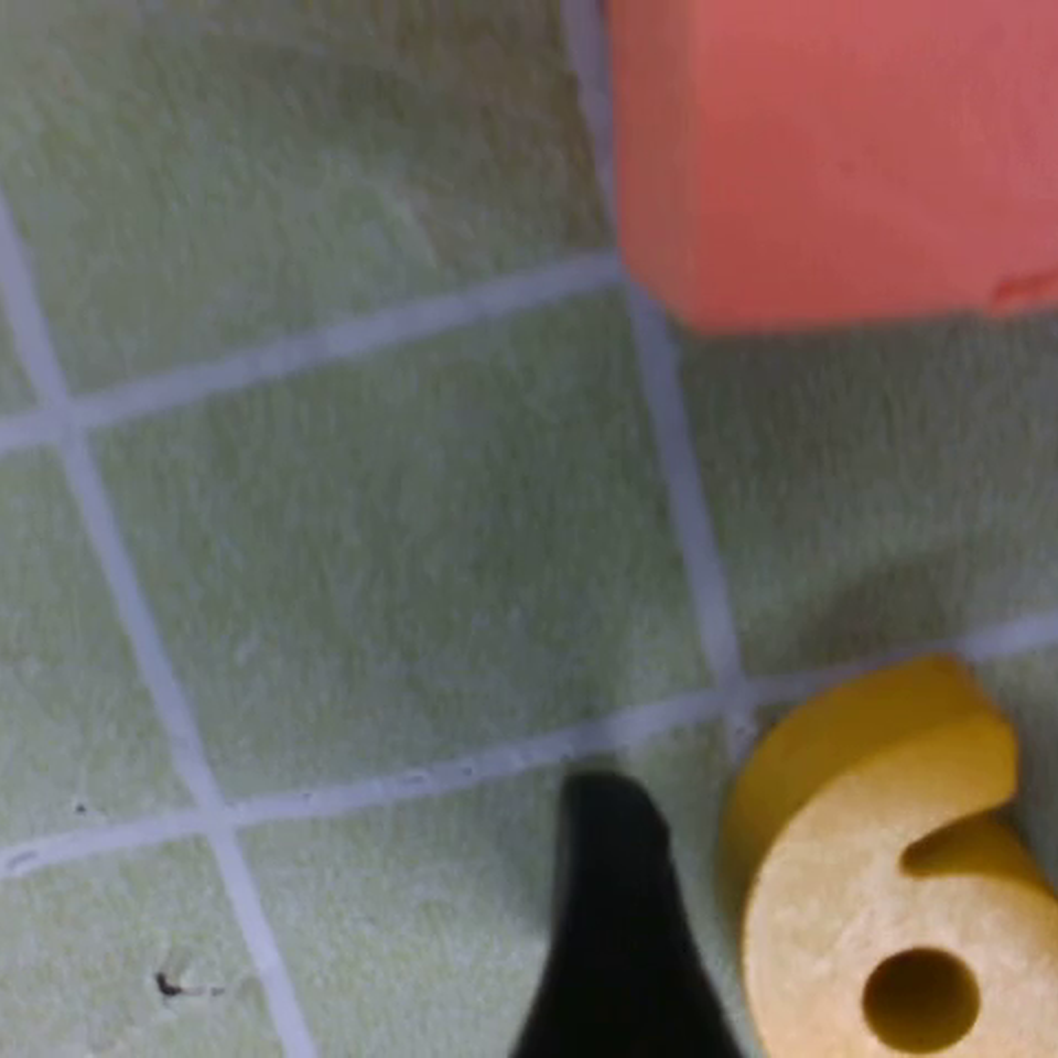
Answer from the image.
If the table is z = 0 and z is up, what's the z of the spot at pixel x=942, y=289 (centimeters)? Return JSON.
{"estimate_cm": 3.5}
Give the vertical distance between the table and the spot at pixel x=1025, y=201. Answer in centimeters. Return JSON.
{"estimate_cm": 3.5}
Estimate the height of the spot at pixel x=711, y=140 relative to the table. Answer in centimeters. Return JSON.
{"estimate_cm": 3.5}
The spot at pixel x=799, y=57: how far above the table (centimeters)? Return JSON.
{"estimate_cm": 3.5}
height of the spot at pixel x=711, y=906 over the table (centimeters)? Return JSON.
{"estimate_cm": 0.0}
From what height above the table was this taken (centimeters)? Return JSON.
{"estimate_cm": 10.6}
